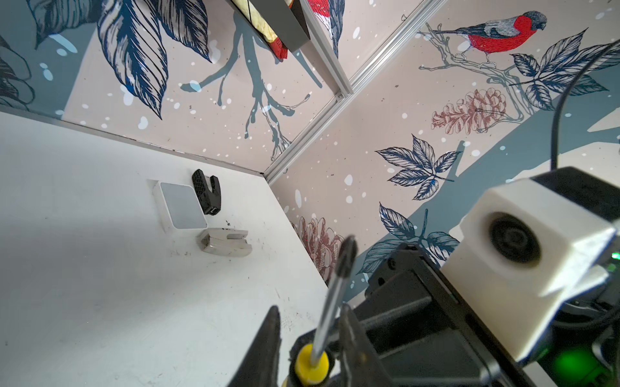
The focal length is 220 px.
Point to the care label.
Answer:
I don't see any care label in this image.
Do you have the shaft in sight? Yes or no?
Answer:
Yes.
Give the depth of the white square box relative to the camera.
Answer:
0.405 m or so.
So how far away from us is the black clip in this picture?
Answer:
Somewhere near 0.469 m.
